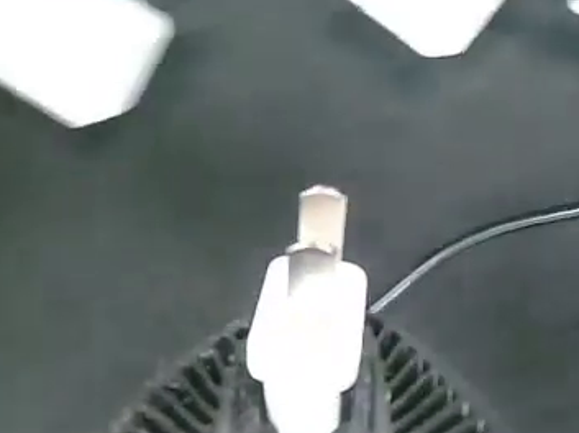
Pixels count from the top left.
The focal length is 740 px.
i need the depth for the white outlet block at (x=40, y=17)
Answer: 0.187 m
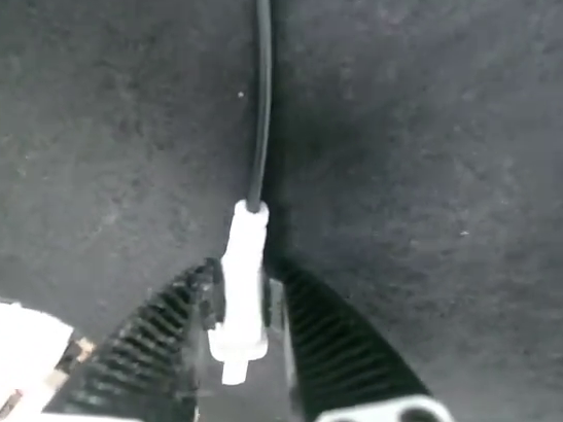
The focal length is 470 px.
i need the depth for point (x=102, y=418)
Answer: 0.077 m
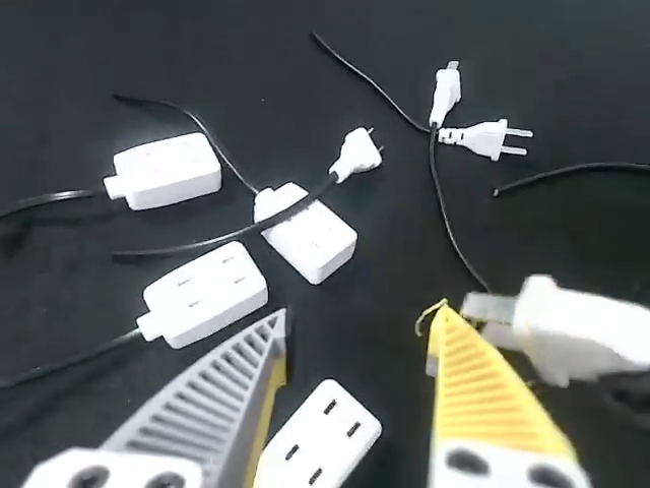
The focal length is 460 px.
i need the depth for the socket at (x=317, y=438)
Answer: 0.178 m
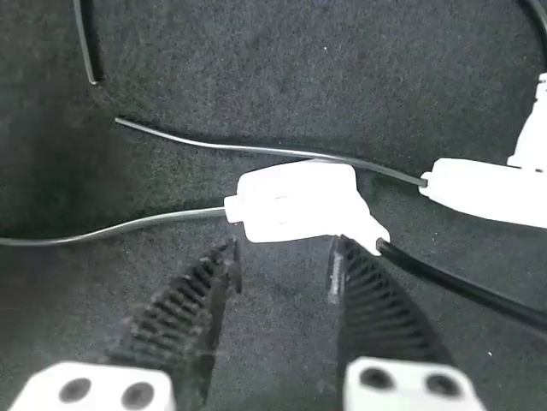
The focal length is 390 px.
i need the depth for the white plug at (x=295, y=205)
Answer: 0.154 m
